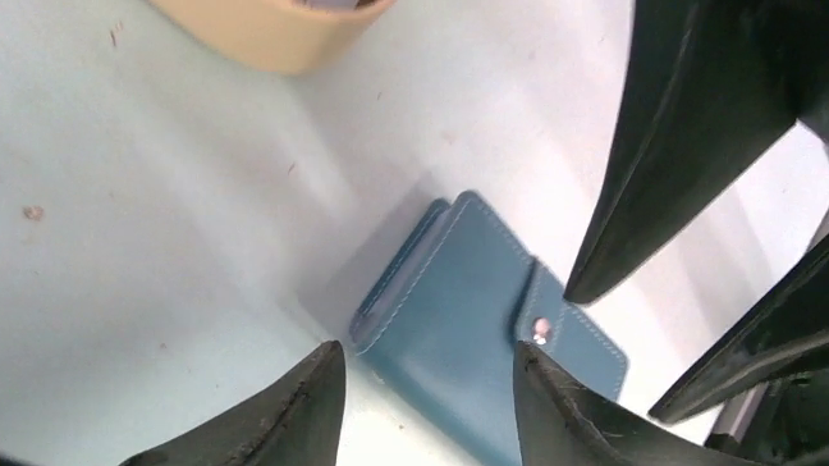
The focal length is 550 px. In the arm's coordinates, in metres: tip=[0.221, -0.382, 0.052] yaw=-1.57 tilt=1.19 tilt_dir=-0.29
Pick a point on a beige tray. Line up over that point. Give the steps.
Beige tray: at (282, 36)
Where the gripper would land: (381, 361)
Error right in the picture ≈ -0.042 m
Error up in the picture ≈ 0.089 m
Picture right, in the arm's axes = (cos(yaw), sin(yaw)) = (cos(-1.57), sin(-1.57)) = (0.001, -1.000)
Picture up, in the arm's axes = (-sin(yaw), cos(yaw)) = (1.000, 0.001)
Move = error right * picture right + error up * picture up = -0.042 * (0.001, -1.000) + 0.089 * (1.000, 0.001) = (0.089, 0.042) m
Goal = tip + move = (0.221, -0.382) + (0.089, 0.042) = (0.310, -0.340) m
Distance to move = sqrt(0.089^2 + 0.042^2) = 0.098 m
Already lined up (within 0.02 m)? 0.098 >= 0.02, so no
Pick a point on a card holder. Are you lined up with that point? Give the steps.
Card holder: at (466, 296)
Where the gripper would land: (381, 361)
Error right in the picture ≈ 0.031 m
Error up in the picture ≈ 0.024 m
Picture right, in the arm's axes = (cos(yaw), sin(yaw)) = (cos(-1.57), sin(-1.57)) = (0.001, -1.000)
Picture up, in the arm's axes = (-sin(yaw), cos(yaw)) = (1.000, 0.001)
Move = error right * picture right + error up * picture up = 0.031 * (0.001, -1.000) + 0.024 * (1.000, 0.001) = (0.024, -0.031) m
Goal = tip + move = (0.221, -0.382) + (0.024, -0.031) = (0.245, -0.413) m
Distance to move = sqrt(0.024^2 + (-0.031)^2) = 0.039 m
Lined up (within 0.02 m)? 0.039 >= 0.02, so no
